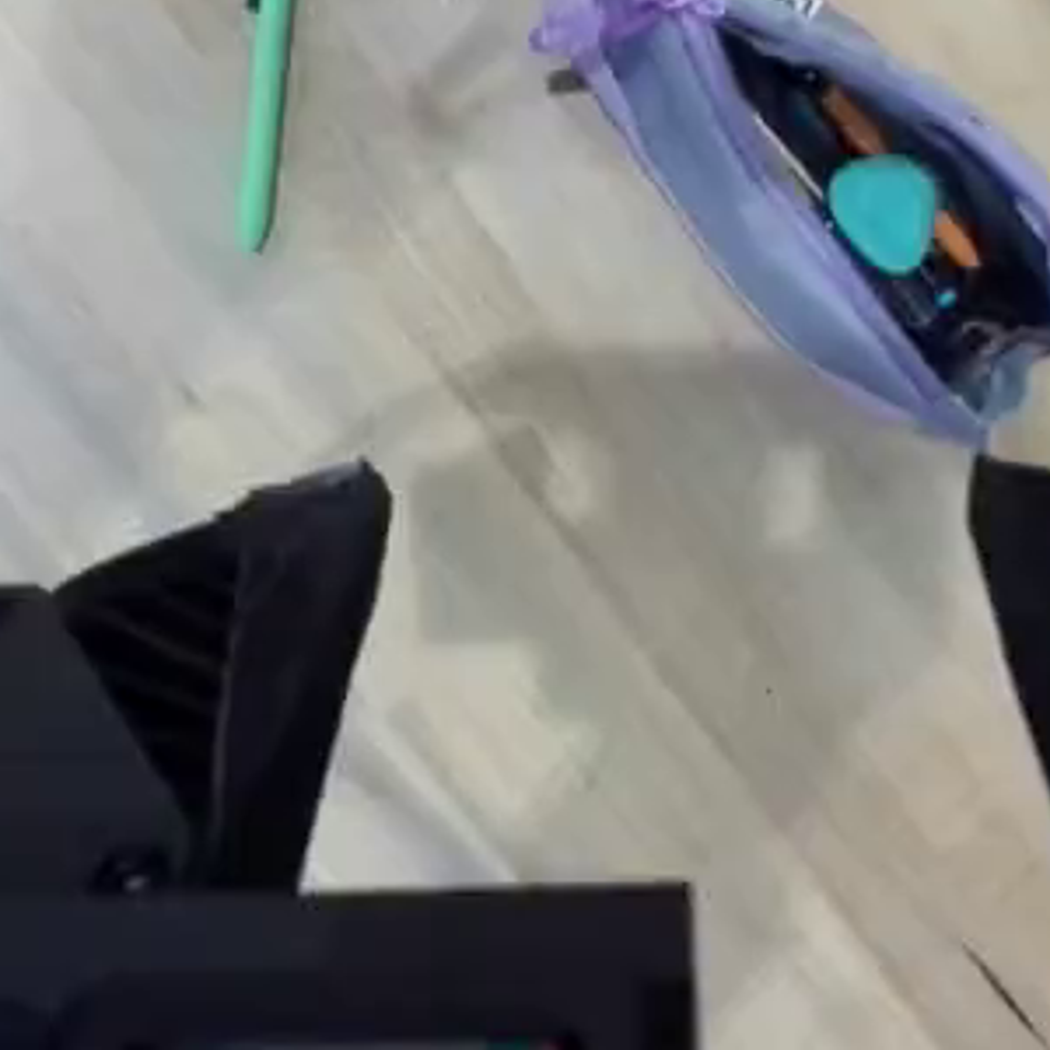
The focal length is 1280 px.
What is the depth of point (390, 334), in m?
0.462
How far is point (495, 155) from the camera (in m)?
0.461
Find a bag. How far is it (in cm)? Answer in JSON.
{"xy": [838, 173], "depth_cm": 43.8}
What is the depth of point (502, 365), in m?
0.468
